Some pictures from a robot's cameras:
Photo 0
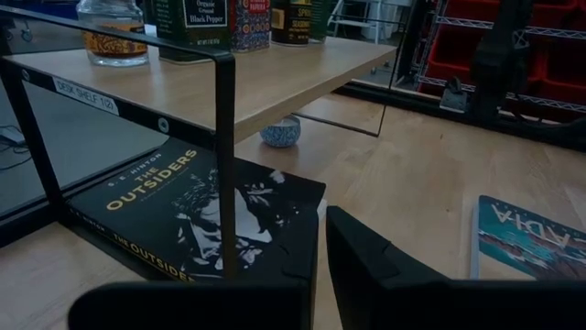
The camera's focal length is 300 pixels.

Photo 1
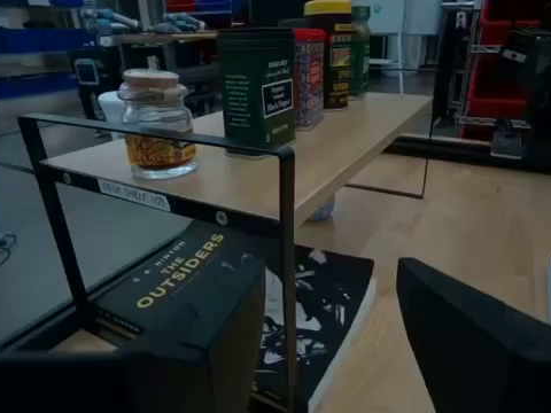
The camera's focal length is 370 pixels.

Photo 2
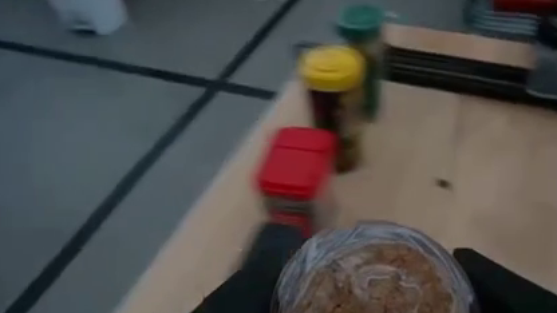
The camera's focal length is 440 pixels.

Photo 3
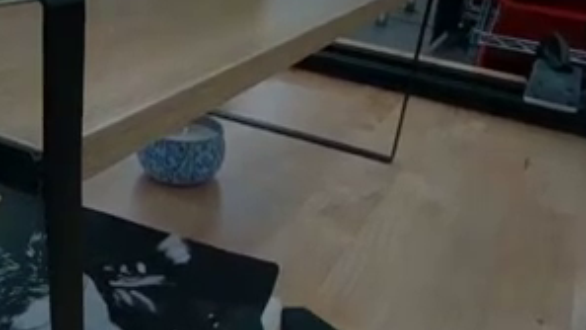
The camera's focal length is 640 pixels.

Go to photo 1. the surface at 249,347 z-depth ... 85 mm
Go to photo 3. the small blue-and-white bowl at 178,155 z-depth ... 436 mm
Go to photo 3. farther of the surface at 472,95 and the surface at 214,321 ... the surface at 472,95
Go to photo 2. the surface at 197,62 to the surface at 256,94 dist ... 460 mm
